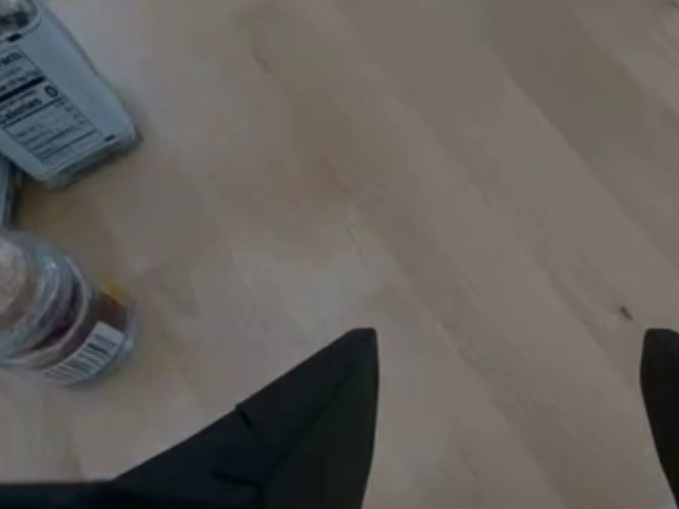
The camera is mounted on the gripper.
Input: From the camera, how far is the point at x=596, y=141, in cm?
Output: About 25.1 cm from the camera.
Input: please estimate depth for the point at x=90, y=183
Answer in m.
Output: The camera is 0.282 m from the point at x=90, y=183.
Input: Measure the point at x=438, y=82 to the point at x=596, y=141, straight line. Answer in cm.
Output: My estimate is 7.3 cm.
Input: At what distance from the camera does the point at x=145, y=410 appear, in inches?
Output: 9.5 in, roughly.
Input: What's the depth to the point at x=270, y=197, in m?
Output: About 0.266 m from the camera.
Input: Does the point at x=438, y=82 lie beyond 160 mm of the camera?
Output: Yes.
